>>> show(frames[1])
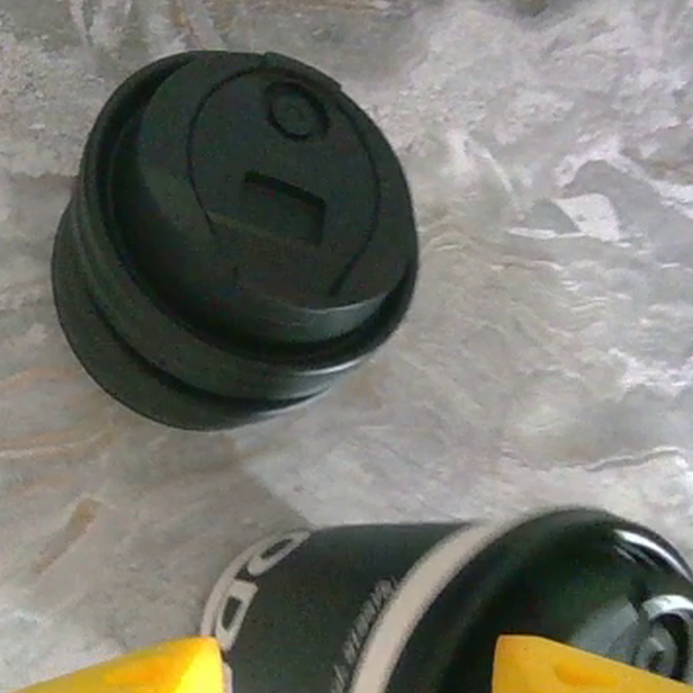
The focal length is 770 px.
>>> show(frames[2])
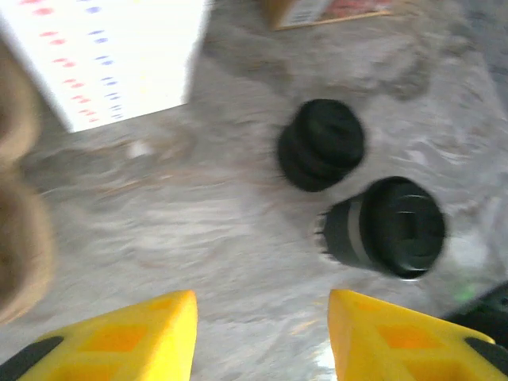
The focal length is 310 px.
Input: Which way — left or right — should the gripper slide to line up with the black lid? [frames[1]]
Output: left
